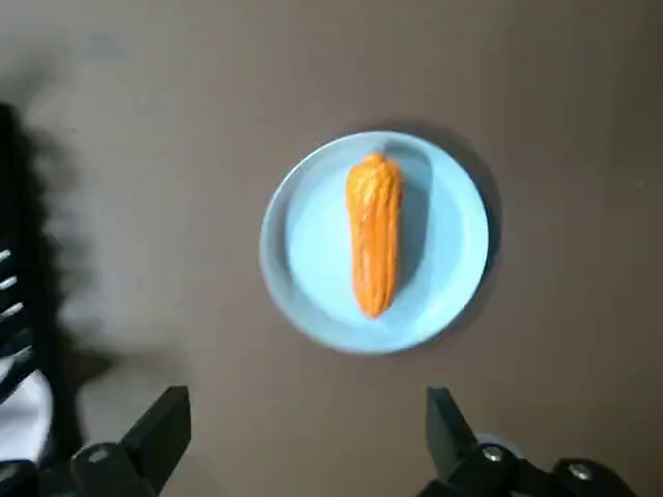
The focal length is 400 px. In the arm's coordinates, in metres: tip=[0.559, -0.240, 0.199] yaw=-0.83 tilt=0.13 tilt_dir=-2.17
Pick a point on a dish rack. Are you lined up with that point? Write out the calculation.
Dish rack: at (20, 352)
Spot straight below the gripper: (316, 258)
Error right in the image ≈ -0.247 m
Error up in the image ≈ -0.069 m
Image right, in the arm's axes = (cos(yaw), sin(yaw)) = (cos(-0.83), sin(-0.83)) = (0.675, -0.738)
Image up, in the arm's axes = (-sin(yaw), cos(yaw)) = (0.738, 0.675)
Move = error right · image right + error up · image up = -0.247 · (0.675, -0.738) + (-0.069) · (0.738, 0.675) = (-0.218, 0.136) m
Goal = tip + move = (0.559, -0.240) + (-0.218, 0.136) = (0.341, -0.104) m
Distance to move = √((-0.218)² + 0.136²) = 0.257 m
Lined up (within 0.02 m)? 0.257 ≥ 0.02, so no
